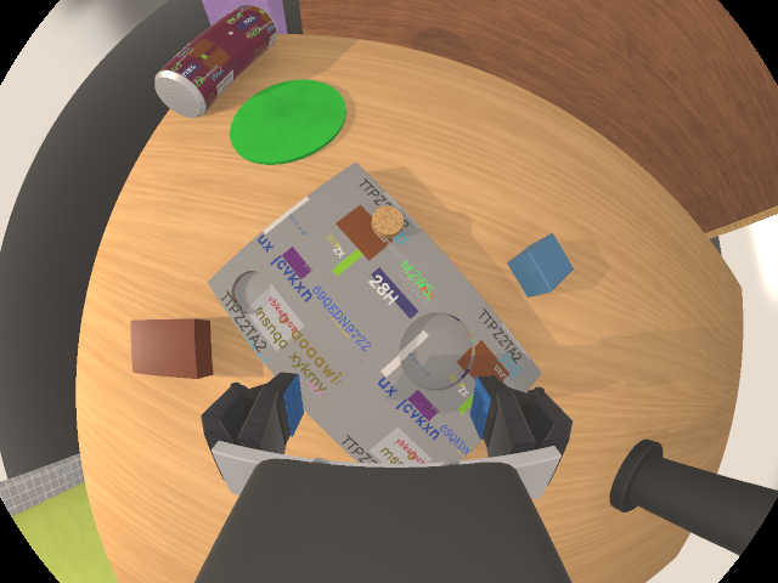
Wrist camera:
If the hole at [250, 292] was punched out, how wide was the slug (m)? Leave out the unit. 0.026
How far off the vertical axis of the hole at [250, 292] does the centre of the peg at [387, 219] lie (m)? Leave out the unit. 0.092
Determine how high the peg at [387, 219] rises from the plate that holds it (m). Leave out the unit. 0.007
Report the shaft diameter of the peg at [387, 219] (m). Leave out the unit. 0.019
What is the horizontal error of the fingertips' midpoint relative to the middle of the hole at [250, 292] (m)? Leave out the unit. 0.094
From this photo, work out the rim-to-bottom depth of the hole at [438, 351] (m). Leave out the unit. 0.005
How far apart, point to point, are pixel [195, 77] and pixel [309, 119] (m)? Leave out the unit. 0.111
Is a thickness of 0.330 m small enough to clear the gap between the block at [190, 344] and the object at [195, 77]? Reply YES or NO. NO
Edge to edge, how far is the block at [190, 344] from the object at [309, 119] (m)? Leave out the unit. 0.121
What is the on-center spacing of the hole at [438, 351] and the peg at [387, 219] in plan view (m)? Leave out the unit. 0.083
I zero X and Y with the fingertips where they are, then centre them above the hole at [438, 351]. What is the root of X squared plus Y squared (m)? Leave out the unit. 0.038
